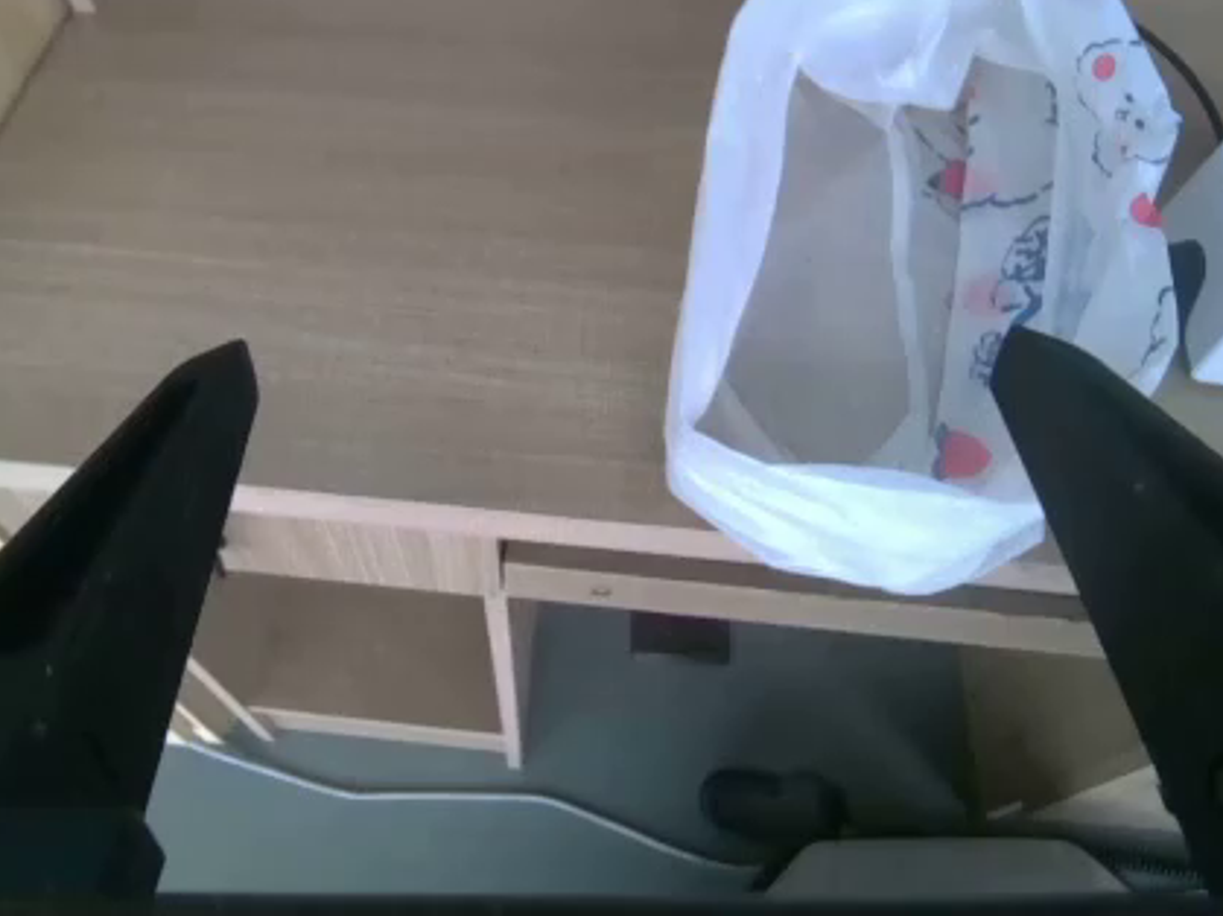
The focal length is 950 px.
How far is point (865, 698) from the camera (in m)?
1.076
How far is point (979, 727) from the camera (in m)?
1.018
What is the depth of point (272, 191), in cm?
52.0
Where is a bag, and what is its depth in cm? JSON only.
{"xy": [880, 214], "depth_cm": 51.2}
